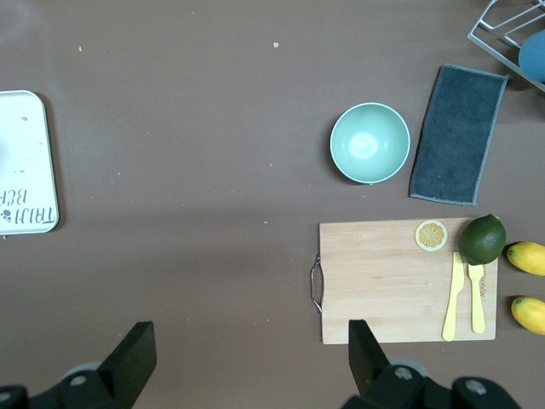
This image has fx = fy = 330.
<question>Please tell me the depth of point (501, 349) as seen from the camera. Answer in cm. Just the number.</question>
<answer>63.0</answer>
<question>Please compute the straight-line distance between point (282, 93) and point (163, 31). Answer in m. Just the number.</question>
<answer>0.241</answer>
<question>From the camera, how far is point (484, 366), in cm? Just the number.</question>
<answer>63.4</answer>
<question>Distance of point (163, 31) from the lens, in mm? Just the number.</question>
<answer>586</answer>
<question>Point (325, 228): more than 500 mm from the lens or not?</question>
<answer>Yep.</answer>
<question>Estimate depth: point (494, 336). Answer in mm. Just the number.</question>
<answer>621</answer>
